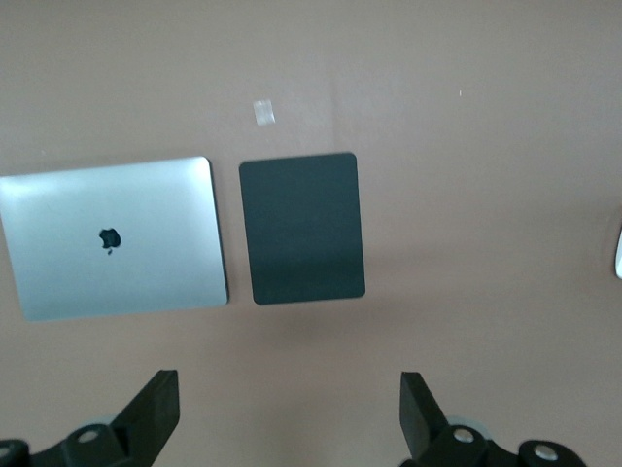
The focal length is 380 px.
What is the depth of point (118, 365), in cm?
57.3
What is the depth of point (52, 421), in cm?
59.1
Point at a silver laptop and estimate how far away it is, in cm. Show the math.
Position in the image: (120, 238)
Edge pixels: (9, 251), (218, 230)
Size in the image = sqrt((218 - 9)^2 + (251 - 230)^2) = 210 px
Physical size ≈ 30.7 cm
Distance from the camera = focal length * physical size / size in the image = 380 * 30.7 / 210 = 55.6 cm
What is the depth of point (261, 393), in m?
0.577
